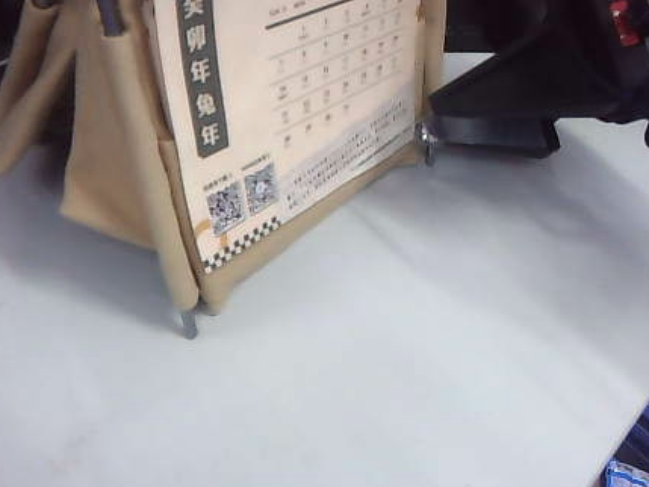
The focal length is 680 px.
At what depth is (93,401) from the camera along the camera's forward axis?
25.4 centimetres

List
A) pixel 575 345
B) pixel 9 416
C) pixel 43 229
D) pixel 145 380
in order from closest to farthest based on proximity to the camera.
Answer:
pixel 9 416, pixel 145 380, pixel 43 229, pixel 575 345

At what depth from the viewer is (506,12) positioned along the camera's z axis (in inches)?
15.66

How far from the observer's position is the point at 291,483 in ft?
0.834

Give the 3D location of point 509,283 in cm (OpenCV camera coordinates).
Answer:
(9.6, 2.1, 35.5)

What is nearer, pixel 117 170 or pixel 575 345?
pixel 117 170

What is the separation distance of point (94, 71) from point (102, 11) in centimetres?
2.7

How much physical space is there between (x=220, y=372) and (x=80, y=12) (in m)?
0.140

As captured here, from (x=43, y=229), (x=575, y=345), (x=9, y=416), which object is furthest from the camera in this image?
(x=575, y=345)

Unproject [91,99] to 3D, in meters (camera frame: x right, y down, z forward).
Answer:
(-0.079, -0.049, 0.239)

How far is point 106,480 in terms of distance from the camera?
9.33 inches

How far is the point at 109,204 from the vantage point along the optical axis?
0.856ft

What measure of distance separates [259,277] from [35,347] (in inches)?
3.87

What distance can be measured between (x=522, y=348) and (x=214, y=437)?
0.157m

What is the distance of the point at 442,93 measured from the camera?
1.132ft

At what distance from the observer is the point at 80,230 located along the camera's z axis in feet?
0.992

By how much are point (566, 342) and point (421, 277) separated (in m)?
0.079

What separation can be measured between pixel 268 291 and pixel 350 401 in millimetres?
63

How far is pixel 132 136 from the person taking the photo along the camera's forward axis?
9.25 inches

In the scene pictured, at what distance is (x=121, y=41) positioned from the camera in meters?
0.218

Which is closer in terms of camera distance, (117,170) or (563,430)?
(117,170)

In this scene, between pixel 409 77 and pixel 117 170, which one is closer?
pixel 117 170

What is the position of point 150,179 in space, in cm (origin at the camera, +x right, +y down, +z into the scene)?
(-6.1, -2.2, 24.4)
